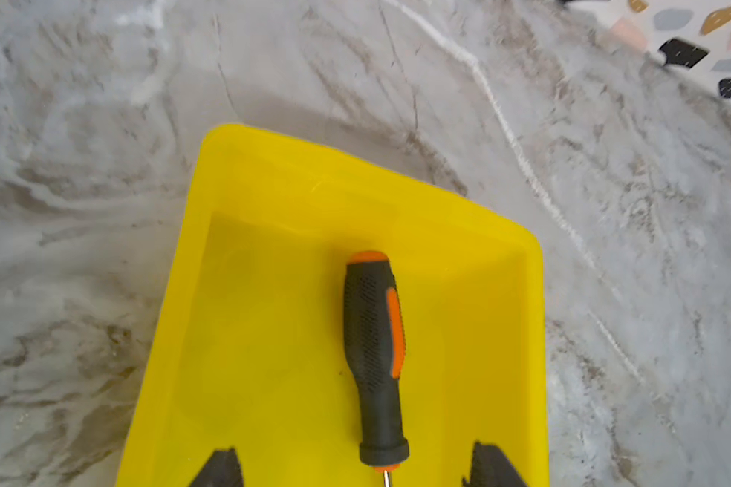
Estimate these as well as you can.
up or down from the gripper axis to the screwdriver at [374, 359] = down
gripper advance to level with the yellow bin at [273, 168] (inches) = 5.8
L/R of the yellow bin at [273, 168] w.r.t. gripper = left
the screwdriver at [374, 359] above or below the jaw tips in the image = above
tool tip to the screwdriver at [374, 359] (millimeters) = 157
